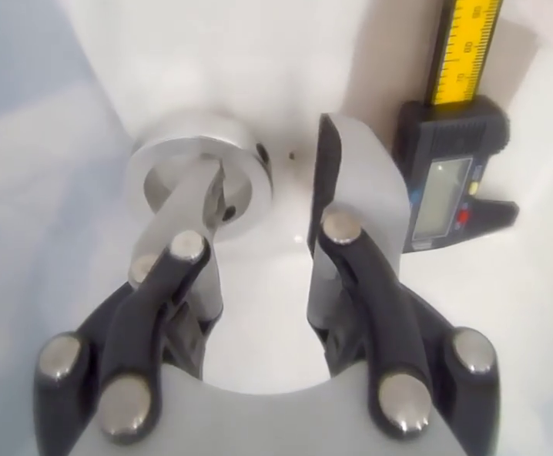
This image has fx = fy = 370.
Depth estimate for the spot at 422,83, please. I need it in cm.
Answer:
11.6
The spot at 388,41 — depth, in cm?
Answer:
10.4
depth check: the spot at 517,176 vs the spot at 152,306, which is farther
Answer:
spot at 517,176
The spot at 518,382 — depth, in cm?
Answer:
36.0
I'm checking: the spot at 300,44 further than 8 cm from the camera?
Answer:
Yes
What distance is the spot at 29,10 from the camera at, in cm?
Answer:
8.8
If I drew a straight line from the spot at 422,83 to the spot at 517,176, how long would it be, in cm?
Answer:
7.3
